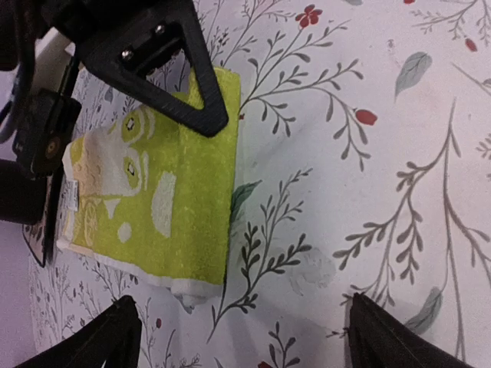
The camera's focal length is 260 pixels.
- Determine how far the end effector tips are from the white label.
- 23.1 centimetres
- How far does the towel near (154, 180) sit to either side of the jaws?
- left: 5.5 centimetres
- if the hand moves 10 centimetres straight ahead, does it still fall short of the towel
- nope
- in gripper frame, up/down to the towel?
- up: 2.1 centimetres
